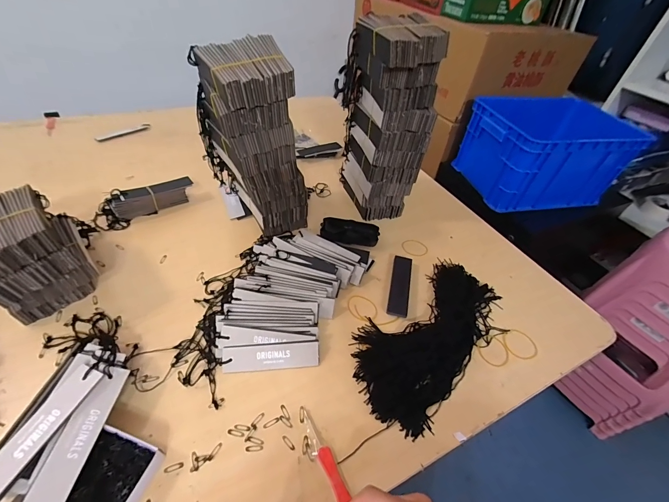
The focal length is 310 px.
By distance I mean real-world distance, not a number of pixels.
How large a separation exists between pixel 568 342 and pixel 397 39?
0.51 metres

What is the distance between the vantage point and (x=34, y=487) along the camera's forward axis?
284mm

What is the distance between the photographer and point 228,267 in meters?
0.53

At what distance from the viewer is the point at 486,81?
100.4cm

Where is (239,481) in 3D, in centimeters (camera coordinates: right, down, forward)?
(-10.1, 24.3, 32.5)

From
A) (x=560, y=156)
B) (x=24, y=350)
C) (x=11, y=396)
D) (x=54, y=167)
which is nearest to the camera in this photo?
(x=11, y=396)

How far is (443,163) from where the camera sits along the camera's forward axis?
1.09 metres

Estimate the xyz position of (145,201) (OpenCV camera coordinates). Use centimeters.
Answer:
(-35.7, -9.4, 58.3)

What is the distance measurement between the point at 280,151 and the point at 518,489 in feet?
3.74

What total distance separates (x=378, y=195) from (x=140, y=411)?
49.6cm

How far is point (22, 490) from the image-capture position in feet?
0.94

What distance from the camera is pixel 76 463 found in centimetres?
30.2

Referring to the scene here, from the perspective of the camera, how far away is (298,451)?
0.35 m

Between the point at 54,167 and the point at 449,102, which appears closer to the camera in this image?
the point at 54,167

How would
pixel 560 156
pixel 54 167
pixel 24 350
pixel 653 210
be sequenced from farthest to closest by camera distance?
1. pixel 653 210
2. pixel 560 156
3. pixel 54 167
4. pixel 24 350

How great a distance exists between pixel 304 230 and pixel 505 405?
412mm

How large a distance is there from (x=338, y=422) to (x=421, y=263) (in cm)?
31.6

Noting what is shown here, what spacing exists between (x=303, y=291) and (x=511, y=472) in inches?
37.56

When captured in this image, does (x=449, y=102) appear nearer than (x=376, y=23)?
No

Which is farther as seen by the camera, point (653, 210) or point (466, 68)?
point (653, 210)

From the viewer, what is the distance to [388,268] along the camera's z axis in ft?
1.80

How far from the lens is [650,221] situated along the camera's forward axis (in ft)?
3.56

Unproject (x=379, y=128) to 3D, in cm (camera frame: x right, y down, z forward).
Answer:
(7.5, -20.4, 51.1)
